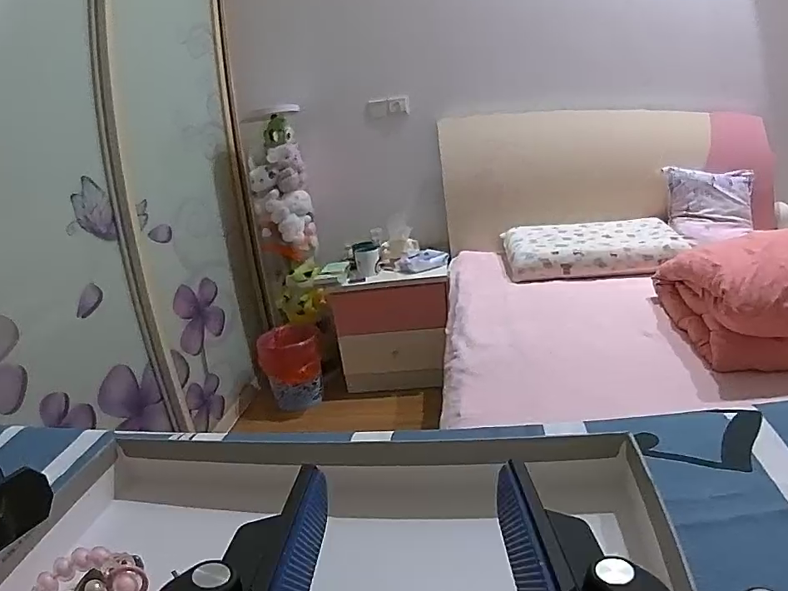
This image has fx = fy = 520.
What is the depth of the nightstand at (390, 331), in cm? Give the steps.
Real size ≈ 46.0 cm
Opposite edges: (386, 271), (395, 390)
Apparent size = √((395 − 386)² + (390 − 271)²) = 119 px
Distance = focal length × real size ÷ apparent size = 520 × 46.0 ÷ 119 = 201.0 cm
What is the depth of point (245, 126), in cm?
196.2
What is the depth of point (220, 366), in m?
1.863
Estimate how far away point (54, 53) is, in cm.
95.3
